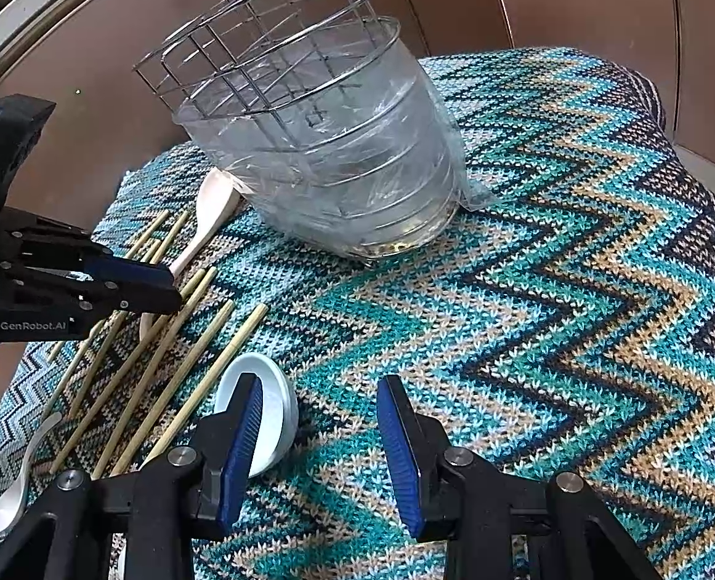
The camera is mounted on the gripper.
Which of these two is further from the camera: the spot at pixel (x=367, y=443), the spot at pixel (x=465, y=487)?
spot at pixel (x=367, y=443)
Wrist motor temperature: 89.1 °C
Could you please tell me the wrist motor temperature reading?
89.1 °C
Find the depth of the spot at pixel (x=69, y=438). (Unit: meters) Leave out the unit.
0.20
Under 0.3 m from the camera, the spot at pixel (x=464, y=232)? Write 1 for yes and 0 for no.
1
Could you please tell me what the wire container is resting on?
The patterned knitted fabric
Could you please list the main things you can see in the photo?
Wire basket, chopsticks, spoons, small white dish, knitted fabric, grippers
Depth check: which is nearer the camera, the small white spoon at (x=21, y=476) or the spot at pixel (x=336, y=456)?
spot at pixel (x=336, y=456)
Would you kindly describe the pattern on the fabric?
The fabric has a zigzag pattern in teal, black, tan and white.
